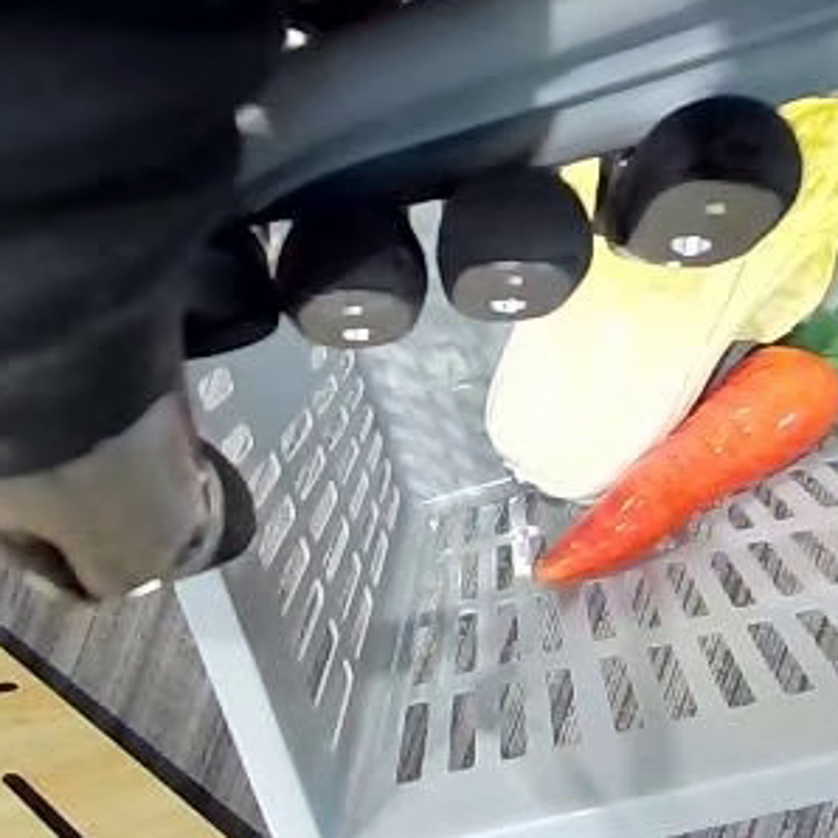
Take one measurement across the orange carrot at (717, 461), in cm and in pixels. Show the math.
Physical size ≈ 11.5 cm
Edge pixels: (600, 573), (824, 361)
Apparent size = sqrt((824 - 600)^2 + (573 - 361)^2) = 308 px
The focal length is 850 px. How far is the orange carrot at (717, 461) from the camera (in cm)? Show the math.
Depth = focal length * physical size / apparent size = 850 * 11.5 / 308 = 31.7 cm
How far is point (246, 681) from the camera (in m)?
0.240
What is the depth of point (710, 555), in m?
0.306
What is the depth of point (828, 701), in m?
0.237
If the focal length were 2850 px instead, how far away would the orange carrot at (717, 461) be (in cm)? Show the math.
Depth = focal length * physical size / apparent size = 2850 * 11.5 / 308 = 106.4 cm
